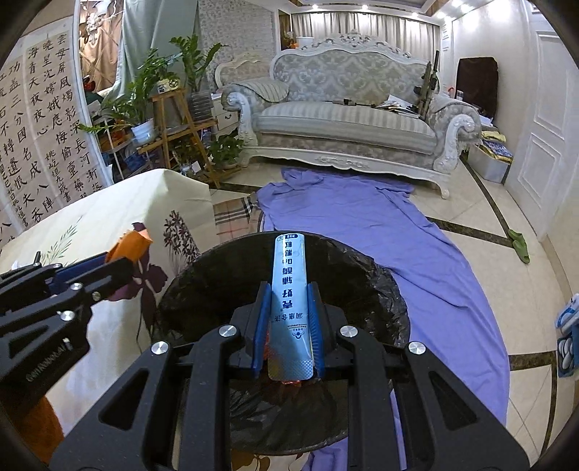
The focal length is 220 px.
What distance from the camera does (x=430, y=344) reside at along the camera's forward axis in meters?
0.619

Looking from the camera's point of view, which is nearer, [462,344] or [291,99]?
[462,344]

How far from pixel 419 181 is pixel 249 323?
1729 mm

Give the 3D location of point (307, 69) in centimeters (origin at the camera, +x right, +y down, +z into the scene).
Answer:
(16.2, -149.9, 163.2)

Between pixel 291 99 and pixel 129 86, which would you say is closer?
pixel 129 86

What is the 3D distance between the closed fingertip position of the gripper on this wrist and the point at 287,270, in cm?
1.7

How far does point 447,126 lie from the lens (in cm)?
103.2

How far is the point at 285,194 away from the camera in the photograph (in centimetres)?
137.9

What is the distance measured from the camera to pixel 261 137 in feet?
5.137

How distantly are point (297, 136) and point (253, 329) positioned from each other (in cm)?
156.7

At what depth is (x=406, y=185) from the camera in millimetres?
1387

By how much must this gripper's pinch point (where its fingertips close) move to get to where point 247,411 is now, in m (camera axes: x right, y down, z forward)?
(-0.042, 0.136, 0.036)

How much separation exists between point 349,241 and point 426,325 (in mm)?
534

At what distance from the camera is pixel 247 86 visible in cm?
135.0

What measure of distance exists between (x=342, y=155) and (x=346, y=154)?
0.103ft

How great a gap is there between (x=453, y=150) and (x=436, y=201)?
1.249 feet

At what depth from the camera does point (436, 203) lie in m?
1.273

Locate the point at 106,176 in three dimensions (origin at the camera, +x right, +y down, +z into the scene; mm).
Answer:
(-1044, -331, 925)

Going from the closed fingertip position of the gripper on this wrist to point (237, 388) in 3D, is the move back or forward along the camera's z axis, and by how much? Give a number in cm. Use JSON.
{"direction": "forward", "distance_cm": 6.2}

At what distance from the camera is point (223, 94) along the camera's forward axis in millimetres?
1430

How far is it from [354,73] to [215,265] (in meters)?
1.998

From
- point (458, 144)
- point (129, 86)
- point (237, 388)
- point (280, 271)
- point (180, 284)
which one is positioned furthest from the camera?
point (458, 144)

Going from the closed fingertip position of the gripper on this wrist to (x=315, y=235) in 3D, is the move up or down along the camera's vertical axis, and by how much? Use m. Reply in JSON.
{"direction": "up", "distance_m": 0.035}

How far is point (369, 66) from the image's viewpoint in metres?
1.439

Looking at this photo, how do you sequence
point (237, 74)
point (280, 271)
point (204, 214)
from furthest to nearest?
point (237, 74) → point (204, 214) → point (280, 271)

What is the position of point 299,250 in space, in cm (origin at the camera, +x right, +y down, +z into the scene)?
(0.6, 1.0, 13.5)

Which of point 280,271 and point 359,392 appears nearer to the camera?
point 359,392
